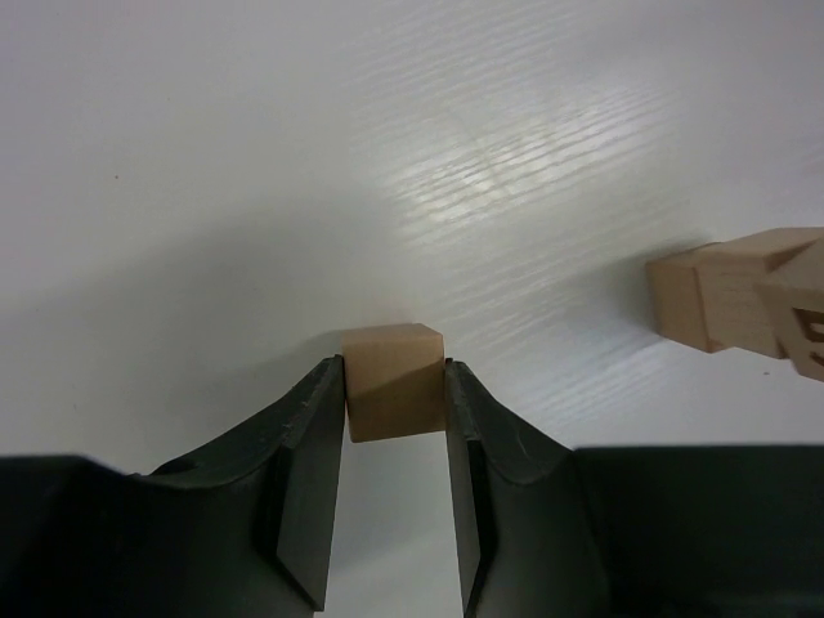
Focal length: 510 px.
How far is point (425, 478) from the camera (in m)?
0.191
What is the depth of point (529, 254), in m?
0.183
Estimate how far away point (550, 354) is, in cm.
18.9
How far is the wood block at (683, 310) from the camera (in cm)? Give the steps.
Physical span ≈ 3.2 cm
Edges: (669, 257), (693, 346)
Span in the image = √((693 - 669)² + (346 - 257)²) = 92 px
Depth = focal length · physical span / span in the image = 510 · 3.2 / 92 = 17.7 cm
